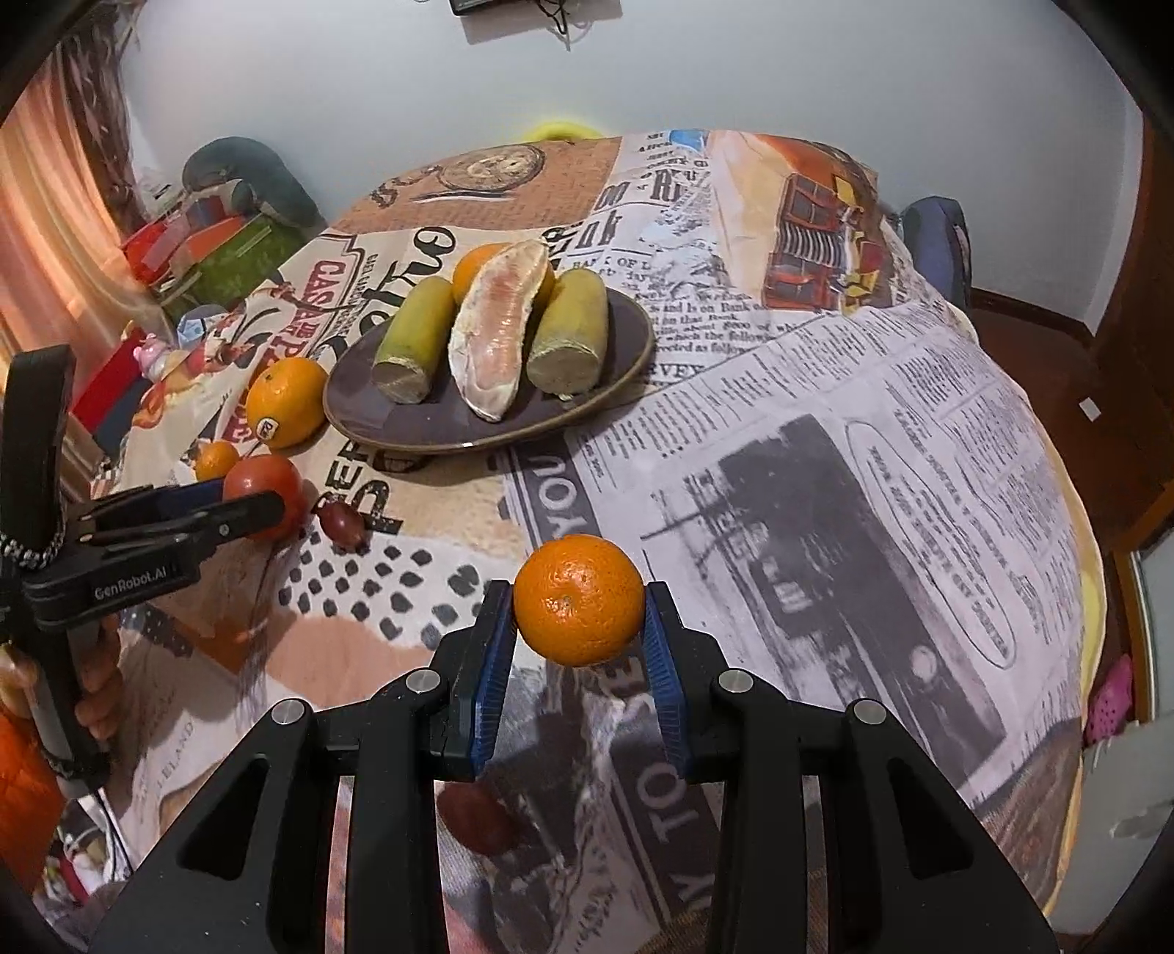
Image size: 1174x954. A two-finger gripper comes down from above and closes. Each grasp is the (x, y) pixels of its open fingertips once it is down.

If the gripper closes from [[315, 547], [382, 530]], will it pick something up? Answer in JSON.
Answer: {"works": true}

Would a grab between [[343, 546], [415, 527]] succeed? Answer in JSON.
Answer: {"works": false, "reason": "finger_hits_object"}

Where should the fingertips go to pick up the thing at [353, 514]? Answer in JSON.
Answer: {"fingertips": [[315, 546], [383, 511]]}

